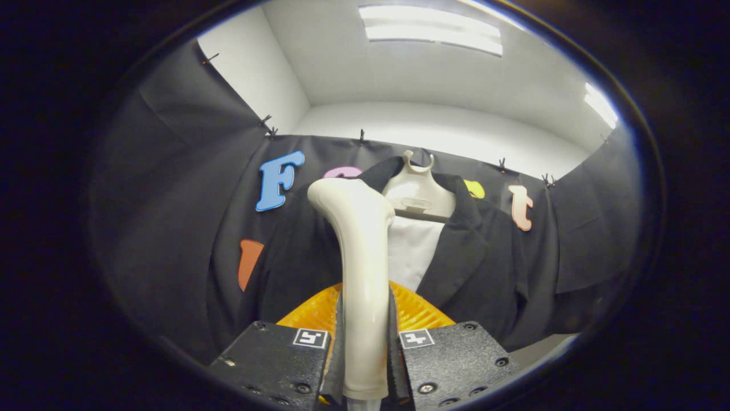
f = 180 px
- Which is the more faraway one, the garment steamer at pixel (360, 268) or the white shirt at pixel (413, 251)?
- The white shirt
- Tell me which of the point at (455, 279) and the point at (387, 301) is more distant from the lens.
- The point at (455, 279)
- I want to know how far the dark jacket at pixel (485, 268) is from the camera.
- Approximately 0.193 metres
